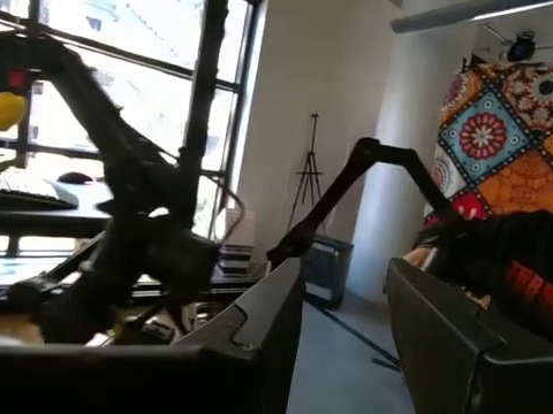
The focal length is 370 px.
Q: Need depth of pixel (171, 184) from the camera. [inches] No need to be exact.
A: 17 inches
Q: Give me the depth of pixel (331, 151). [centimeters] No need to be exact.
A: 355 centimeters
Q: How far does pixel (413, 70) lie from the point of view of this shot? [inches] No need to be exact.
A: 117 inches
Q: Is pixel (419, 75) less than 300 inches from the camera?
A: Yes
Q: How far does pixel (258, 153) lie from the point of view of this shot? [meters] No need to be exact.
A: 3.48 meters
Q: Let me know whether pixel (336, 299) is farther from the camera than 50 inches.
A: Yes
